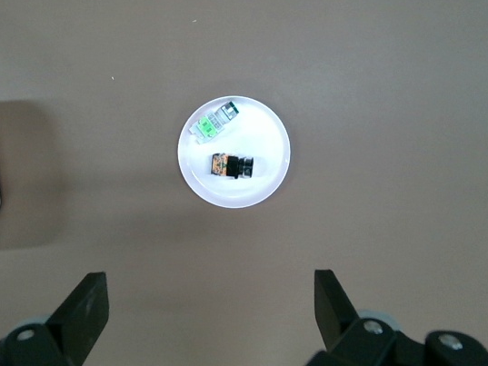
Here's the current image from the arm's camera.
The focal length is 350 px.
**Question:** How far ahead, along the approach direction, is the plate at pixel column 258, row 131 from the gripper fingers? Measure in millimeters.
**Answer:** 433 mm.

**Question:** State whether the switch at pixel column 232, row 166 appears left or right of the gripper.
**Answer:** Right.

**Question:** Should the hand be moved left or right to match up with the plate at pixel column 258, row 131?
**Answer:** Right.

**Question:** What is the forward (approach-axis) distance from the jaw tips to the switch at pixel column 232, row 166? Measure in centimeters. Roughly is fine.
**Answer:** 40 cm.

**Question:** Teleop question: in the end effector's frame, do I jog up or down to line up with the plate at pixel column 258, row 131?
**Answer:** Up.

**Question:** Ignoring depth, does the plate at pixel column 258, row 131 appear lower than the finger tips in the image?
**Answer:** No.

